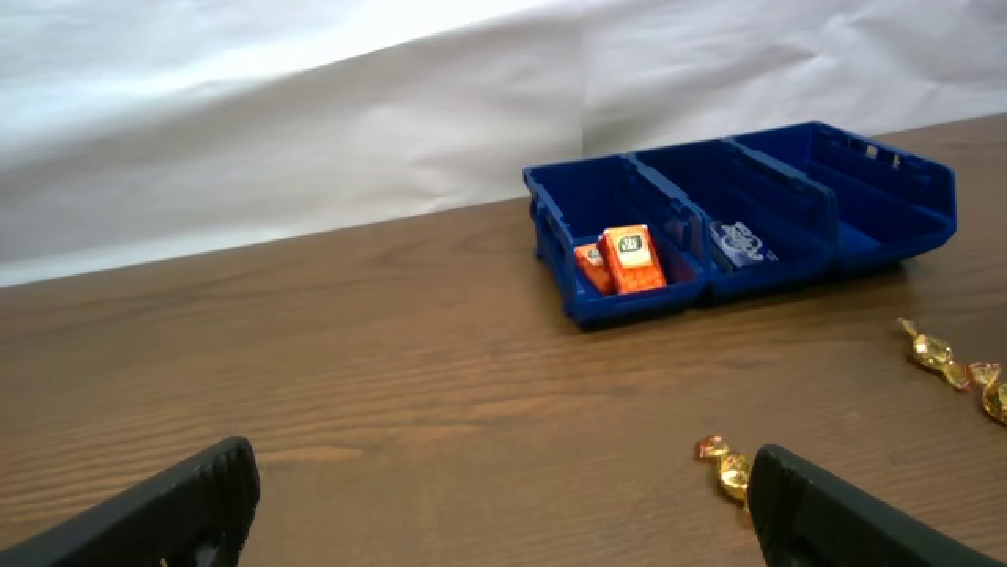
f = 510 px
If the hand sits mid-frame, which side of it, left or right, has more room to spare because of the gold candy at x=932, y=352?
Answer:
left
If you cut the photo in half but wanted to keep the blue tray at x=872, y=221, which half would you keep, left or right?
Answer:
right
